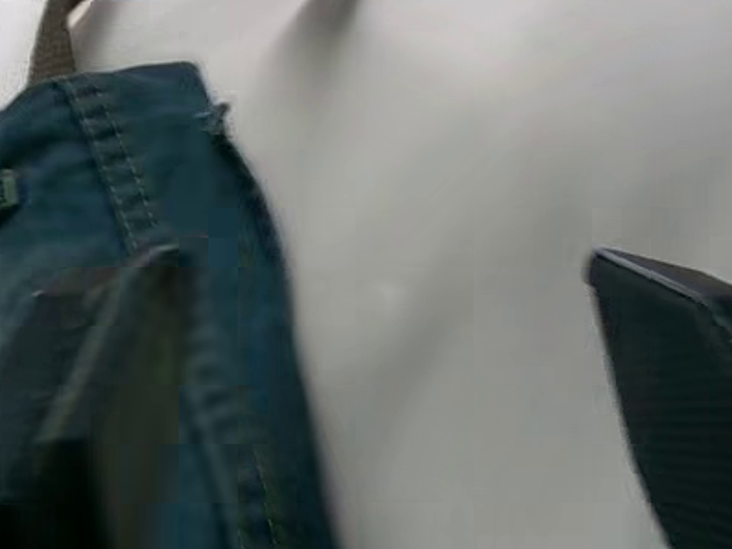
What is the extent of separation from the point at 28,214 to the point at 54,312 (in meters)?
0.18

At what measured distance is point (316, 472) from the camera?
180mm

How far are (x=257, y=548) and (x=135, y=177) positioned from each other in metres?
0.13

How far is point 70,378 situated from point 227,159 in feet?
0.64

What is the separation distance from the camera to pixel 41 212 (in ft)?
0.77

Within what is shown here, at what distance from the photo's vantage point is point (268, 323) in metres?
0.21

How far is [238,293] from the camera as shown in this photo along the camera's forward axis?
0.21 meters

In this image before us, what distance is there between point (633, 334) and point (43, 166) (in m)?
0.21

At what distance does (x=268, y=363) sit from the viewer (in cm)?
20.0

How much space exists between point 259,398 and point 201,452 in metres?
0.02

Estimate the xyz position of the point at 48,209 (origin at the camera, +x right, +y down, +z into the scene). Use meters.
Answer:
(-0.104, -0.022, 0.235)

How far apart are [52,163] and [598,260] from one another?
0.665 ft

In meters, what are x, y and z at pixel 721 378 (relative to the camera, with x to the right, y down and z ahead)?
(0.034, 0.010, 0.070)

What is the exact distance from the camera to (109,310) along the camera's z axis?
2.80 inches

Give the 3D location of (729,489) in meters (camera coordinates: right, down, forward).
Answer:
(0.034, 0.020, 0.069)

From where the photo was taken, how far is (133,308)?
2.84 inches

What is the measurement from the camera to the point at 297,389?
0.645ft

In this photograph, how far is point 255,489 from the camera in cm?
17.3
